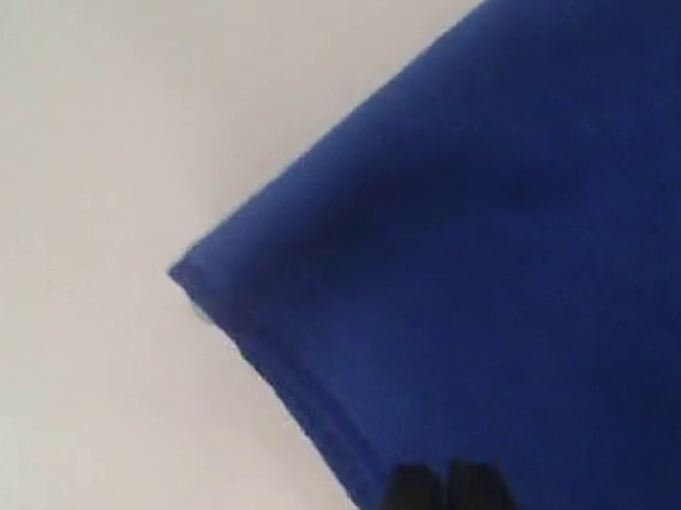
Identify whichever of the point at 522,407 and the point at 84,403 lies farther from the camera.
The point at 84,403 sits farther back.

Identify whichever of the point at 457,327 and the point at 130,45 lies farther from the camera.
The point at 130,45 sits farther back.

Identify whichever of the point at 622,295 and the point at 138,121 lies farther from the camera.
The point at 138,121 sits farther back.

